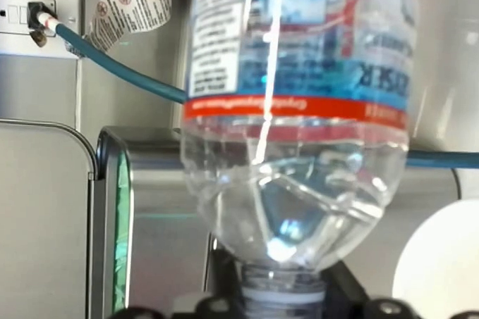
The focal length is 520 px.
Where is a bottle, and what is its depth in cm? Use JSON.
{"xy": [295, 144], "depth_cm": 13.9}
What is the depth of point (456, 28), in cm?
32.2
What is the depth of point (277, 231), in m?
0.147
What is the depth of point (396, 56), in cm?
13.6
